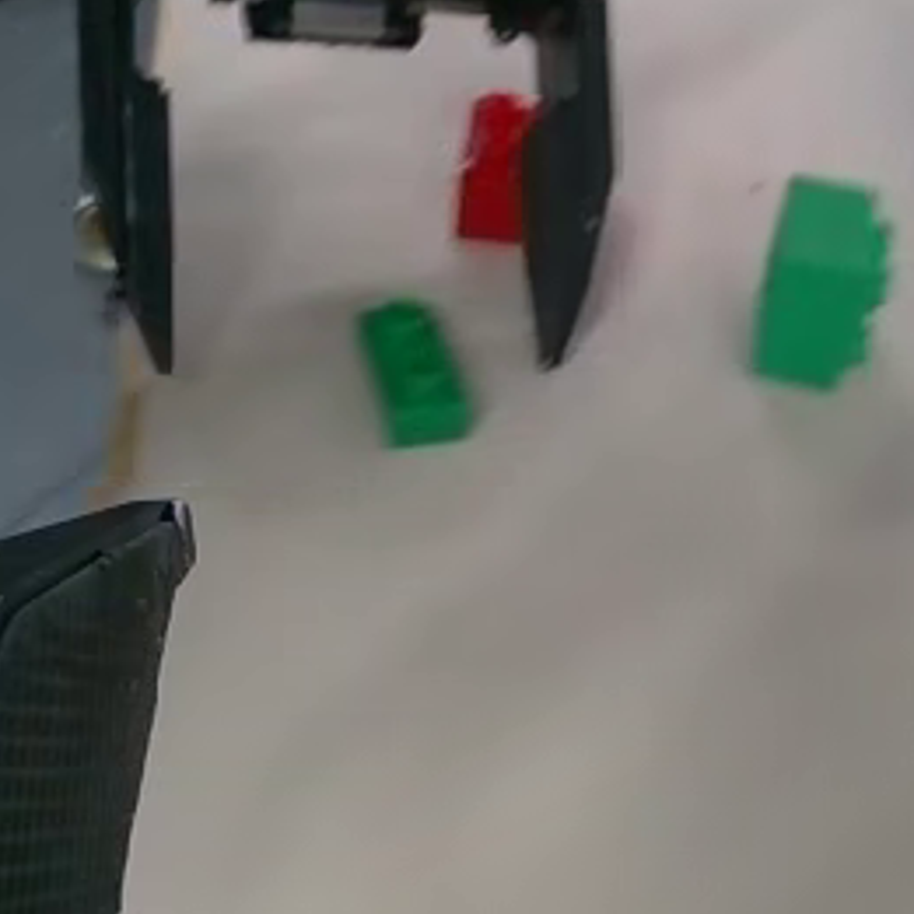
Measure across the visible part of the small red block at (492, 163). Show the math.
Actual span ≈ 3.3 cm
Edge pixels: (486, 239), (499, 92)
Span in the image = √((499 - 486)² + (239 - 92)²) = 148 px
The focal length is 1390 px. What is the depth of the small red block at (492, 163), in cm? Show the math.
Depth = focal length · actual span / span in the image = 1390 · 3.3 / 148 = 31.0 cm
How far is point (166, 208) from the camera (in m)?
0.255
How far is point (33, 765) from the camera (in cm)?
7.4
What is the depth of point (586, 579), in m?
0.241
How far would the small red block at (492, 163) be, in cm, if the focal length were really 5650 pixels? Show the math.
Depth = focal length · actual span / span in the image = 5650 · 3.3 / 148 = 126.0 cm
